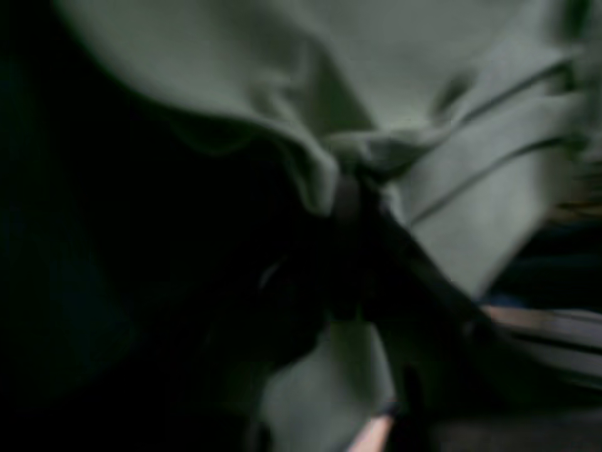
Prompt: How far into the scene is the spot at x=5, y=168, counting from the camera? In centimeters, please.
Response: 8.4 centimeters

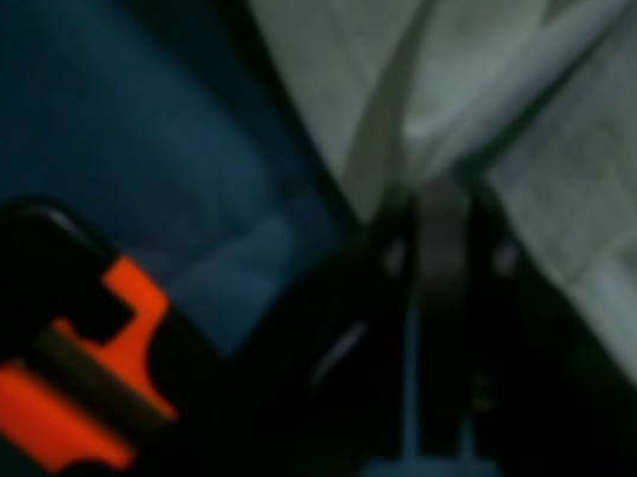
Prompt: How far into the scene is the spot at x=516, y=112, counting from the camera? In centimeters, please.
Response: 15.1 centimeters

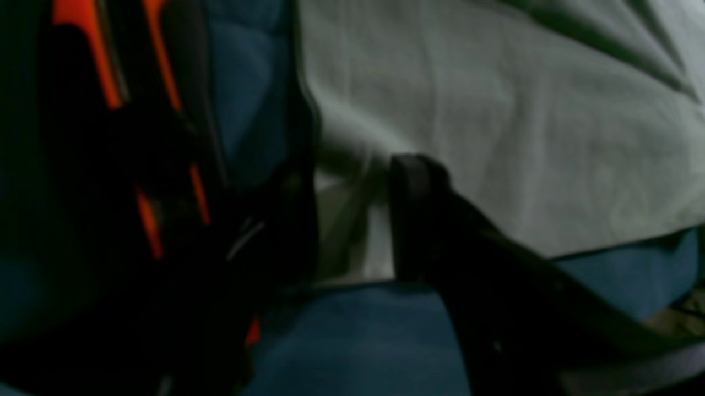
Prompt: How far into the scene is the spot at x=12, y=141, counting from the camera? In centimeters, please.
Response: 7.8 centimeters

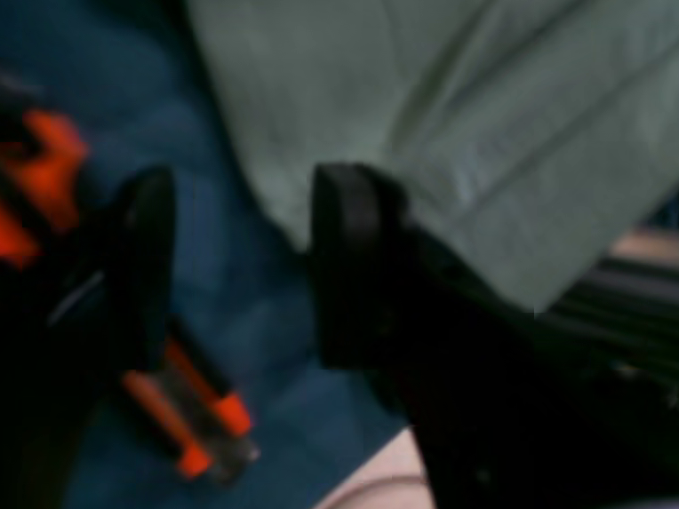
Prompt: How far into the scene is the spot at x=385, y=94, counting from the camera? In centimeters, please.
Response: 18.8 centimeters

